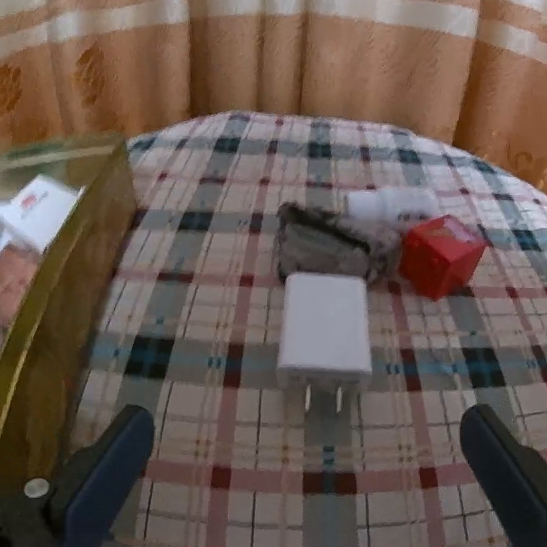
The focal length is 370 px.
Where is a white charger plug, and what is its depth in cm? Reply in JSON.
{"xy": [326, 331], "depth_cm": 15.3}
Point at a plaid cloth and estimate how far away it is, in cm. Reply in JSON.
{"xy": [317, 495], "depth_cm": 12.8}
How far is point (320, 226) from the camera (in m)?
0.181
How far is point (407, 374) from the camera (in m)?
0.169
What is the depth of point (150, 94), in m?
0.393
